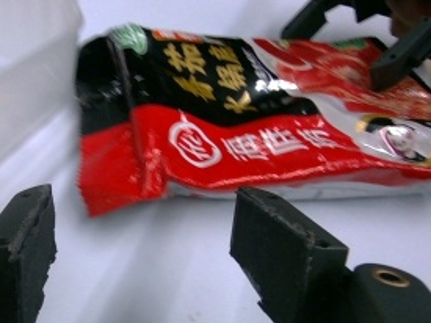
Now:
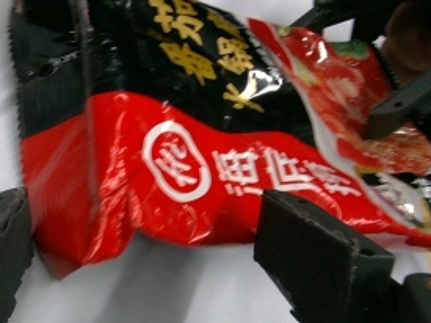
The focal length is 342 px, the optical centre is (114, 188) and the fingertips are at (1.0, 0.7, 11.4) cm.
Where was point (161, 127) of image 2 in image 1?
[181, 126]
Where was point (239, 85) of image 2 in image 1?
[236, 97]
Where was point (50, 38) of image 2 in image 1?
[102, 82]
